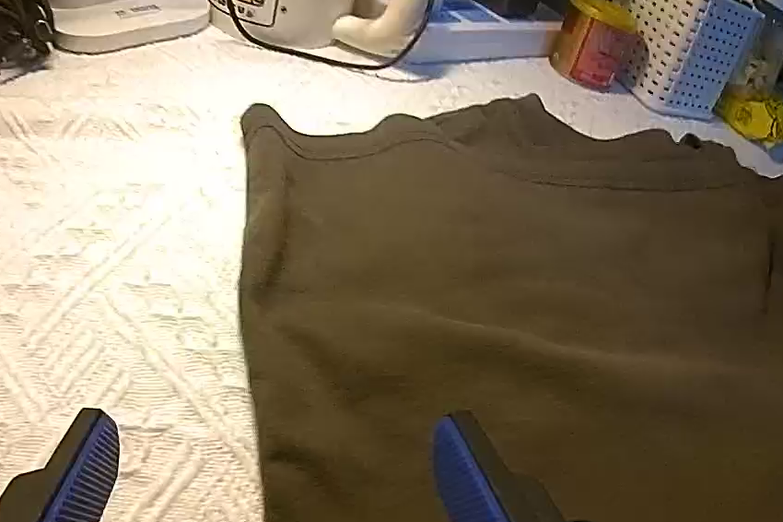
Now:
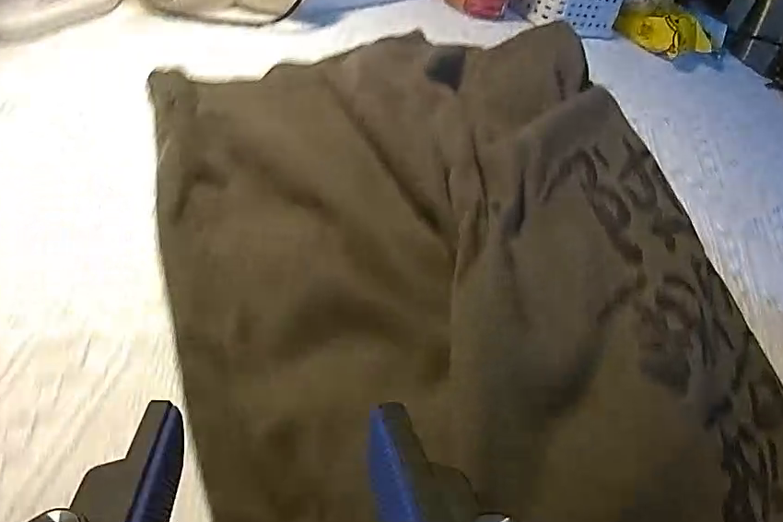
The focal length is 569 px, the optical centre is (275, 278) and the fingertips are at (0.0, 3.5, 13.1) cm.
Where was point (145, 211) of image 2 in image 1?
[225, 257]
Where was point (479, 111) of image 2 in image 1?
[583, 180]
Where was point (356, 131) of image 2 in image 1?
[459, 188]
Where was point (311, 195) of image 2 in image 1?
[406, 248]
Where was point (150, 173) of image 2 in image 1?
[236, 216]
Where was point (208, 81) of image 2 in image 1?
[305, 123]
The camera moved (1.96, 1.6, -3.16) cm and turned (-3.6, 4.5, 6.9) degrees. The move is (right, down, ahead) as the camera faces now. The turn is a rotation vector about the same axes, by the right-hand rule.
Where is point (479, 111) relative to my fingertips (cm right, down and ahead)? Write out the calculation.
Same point in image 1: (583, 180)
Lens distortion: too large to triangulate
Depth by eye ≈ 26.2 cm
Right of the camera ≈ 10.2 cm
Down from the camera ≈ -8.3 cm
From the fingertips = (right, down, depth) - fingertips = (10.2, -8.3, 26.2) - (0.0, 3.5, 13.1) = (10.2, -11.8, 13.1) cm
If I closed now, would that point be between the fingertips? no
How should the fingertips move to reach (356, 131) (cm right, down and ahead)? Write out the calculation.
Same point in image 1: (459, 188)
Lens distortion: too large to triangulate
Depth by eye ≈ 25.5 cm
Right of the camera ≈ 3.8 cm
Down from the camera ≈ -6.8 cm
From the fingertips = (right, down, depth) - fingertips = (3.8, -6.8, 25.5) - (0.0, 3.5, 13.1) = (3.8, -10.3, 12.4) cm
If I closed now, would that point be between the fingertips? no
